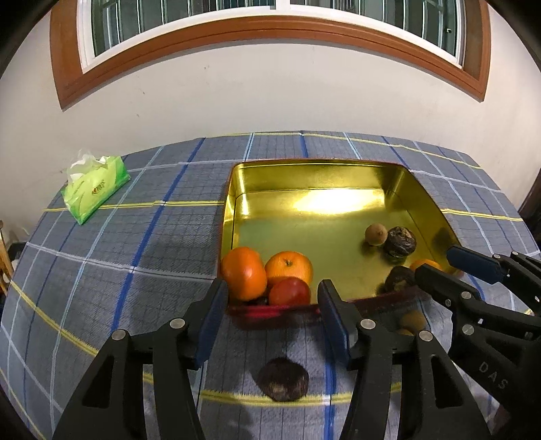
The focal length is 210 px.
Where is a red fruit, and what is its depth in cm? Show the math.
Pixel: (291, 290)
Edges: (269, 291), (309, 291)
Span in the image = 309 - 269 = 40 px
Physical span ~ 2.8 cm
Distance = focal length * physical span / span in the image = 210 * 2.8 / 40 = 14.7 cm
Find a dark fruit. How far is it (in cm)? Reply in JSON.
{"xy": [282, 379], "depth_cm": 11.5}
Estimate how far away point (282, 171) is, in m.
0.26
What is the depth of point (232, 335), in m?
0.16
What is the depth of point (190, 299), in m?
0.18
